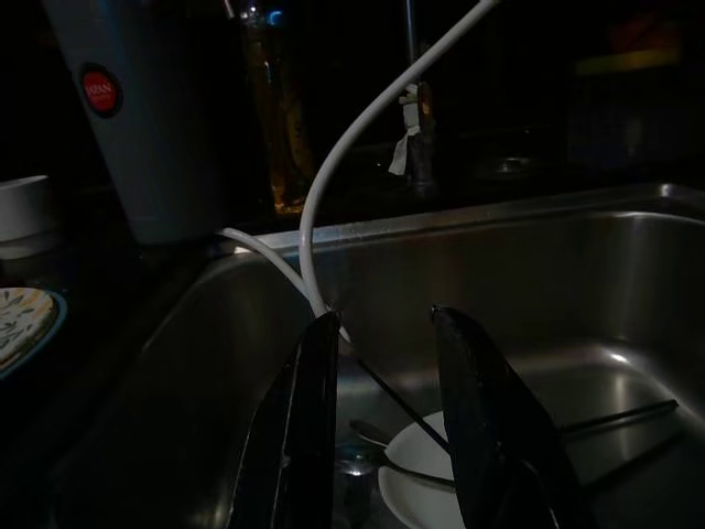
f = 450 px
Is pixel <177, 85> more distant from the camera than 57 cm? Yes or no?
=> no
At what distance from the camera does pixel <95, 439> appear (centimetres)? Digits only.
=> 26.3
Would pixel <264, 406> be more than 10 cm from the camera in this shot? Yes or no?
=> no
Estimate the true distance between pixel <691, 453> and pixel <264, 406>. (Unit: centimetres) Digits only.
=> 48.2
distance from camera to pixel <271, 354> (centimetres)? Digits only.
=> 49.2
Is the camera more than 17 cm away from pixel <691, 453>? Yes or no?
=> yes
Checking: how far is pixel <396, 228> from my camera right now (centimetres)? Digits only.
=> 49.3
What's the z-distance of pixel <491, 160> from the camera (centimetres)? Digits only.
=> 54.8
